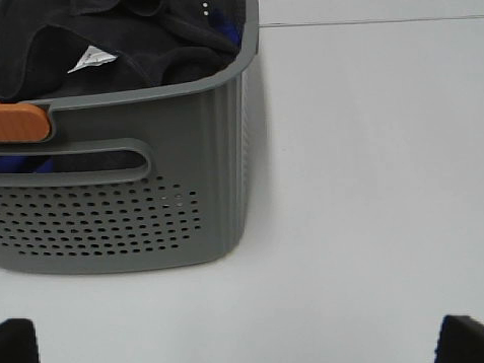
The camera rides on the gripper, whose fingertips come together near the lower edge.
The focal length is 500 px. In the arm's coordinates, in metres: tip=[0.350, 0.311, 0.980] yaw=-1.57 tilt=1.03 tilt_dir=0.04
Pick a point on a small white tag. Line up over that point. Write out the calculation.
Small white tag: pixel (92, 57)
Spot straight below the gripper: below the image
Gap right in the image ≈ -0.125 m
Gap up in the image ≈ 0.317 m
Image right, in the arm's axes = (cos(yaw), sin(yaw)) = (cos(-1.57), sin(-1.57)) = (0.001, -1.000)
Image up, in the arm's axes = (-sin(yaw), cos(yaw)) = (1.000, 0.001)
Move = gap right × image right + gap up × image up = -0.125 × (0.001, -1.000) + 0.317 × (1.000, 0.001) = (0.317, 0.125) m
Goal = tip + move = (0.350, 0.311) + (0.317, 0.125) = (0.667, 0.436) m
Length of the move = √(0.317² + 0.125²) = 0.341 m
Lined up to begin with (within 0.02 m)? 0.341 ≥ 0.02, so no
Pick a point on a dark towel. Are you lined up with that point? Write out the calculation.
Dark towel: pixel (119, 42)
Spot straight below the gripper: below the image
Gap right in the image ≈ -0.115 m
Gap up in the image ≈ 0.372 m
Image right, in the arm's axes = (cos(yaw), sin(yaw)) = (cos(-1.57), sin(-1.57)) = (0.001, -1.000)
Image up, in the arm's axes = (-sin(yaw), cos(yaw)) = (1.000, 0.001)
Move = gap right × image right + gap up × image up = -0.115 × (0.001, -1.000) + 0.372 × (1.000, 0.001) = (0.372, 0.115) m
Goal = tip + move = (0.350, 0.311) + (0.372, 0.115) = (0.722, 0.426) m
Length of the move = √(0.372² + 0.115²) = 0.389 m
Lined up (within 0.02 m)? 0.389 ≥ 0.02, so no
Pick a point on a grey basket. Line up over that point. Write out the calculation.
Grey basket: pixel (109, 217)
Spot straight below the gripper: below the image
Gap right in the image ≈ -0.100 m
Gap up in the image ≈ 0.180 m
Image right, in the arm's axes = (cos(yaw), sin(yaw)) = (cos(-1.57), sin(-1.57)) = (0.001, -1.000)
Image up, in the arm's axes = (-sin(yaw), cos(yaw)) = (1.000, 0.001)
Move = gap right × image right + gap up × image up = -0.100 × (0.001, -1.000) + 0.180 × (1.000, 0.001) = (0.180, 0.100) m
Goal = tip + move = (0.350, 0.311) + (0.180, 0.100) = (0.530, 0.411) m
Length of the move = √(0.180² + 0.100²) = 0.206 m
Lined up to begin with (within 0.02 m)? 0.206 ≥ 0.02, so no
